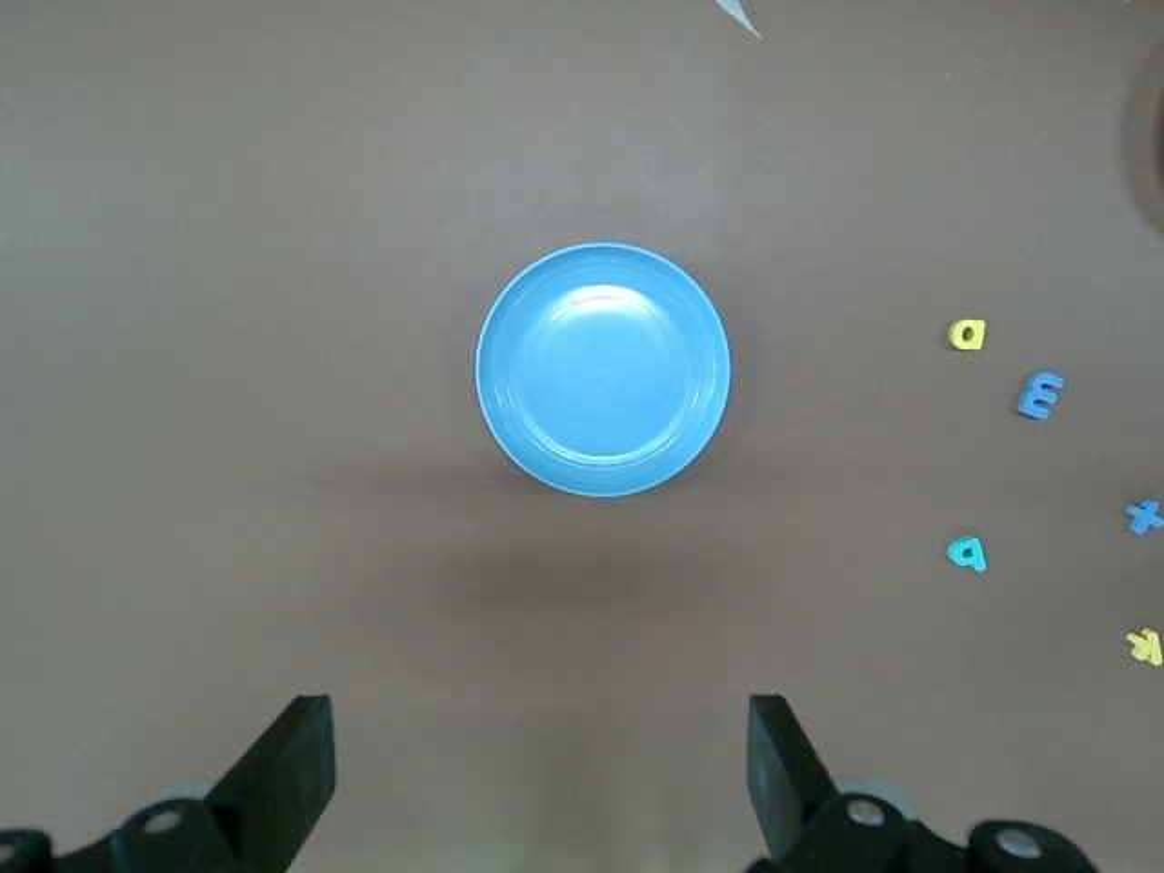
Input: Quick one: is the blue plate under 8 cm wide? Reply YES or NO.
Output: NO.
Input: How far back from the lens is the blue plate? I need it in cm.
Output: ~56.6 cm.
